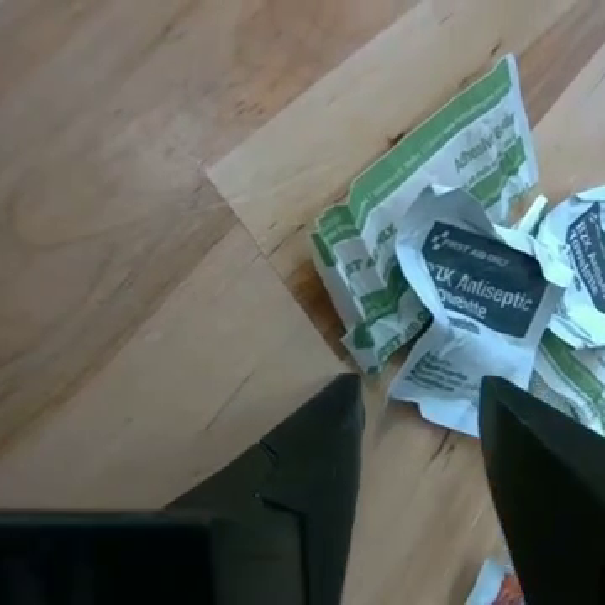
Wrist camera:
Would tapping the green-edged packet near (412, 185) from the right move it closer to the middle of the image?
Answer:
yes
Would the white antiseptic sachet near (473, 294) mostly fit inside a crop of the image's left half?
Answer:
no
